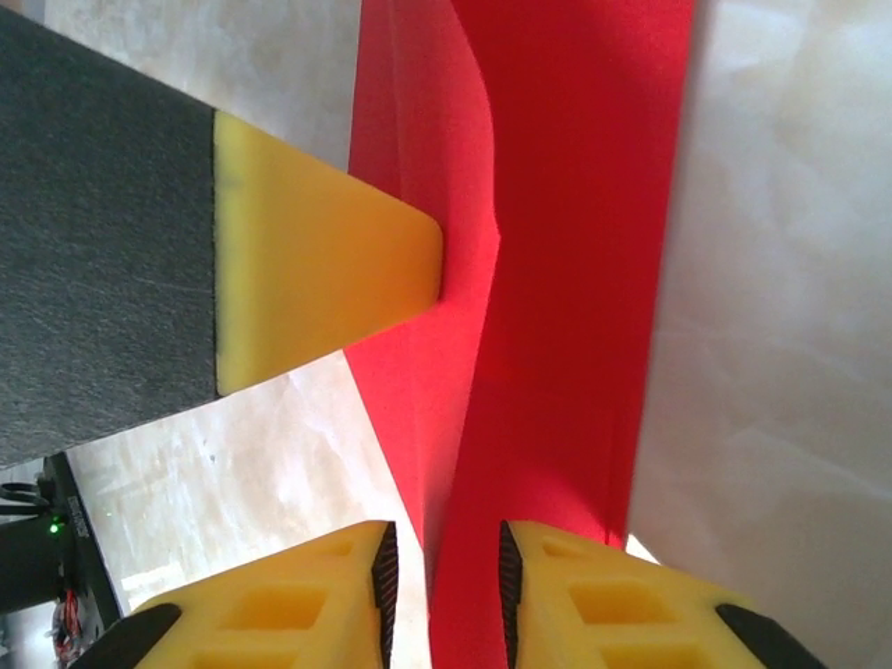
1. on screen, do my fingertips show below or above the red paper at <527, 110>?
Below.
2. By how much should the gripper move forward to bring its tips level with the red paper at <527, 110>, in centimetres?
4.4 centimetres.
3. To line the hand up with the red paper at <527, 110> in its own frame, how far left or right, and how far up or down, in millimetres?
15 millimetres to the right, 67 millimetres up.
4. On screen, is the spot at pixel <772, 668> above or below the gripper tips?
Below.
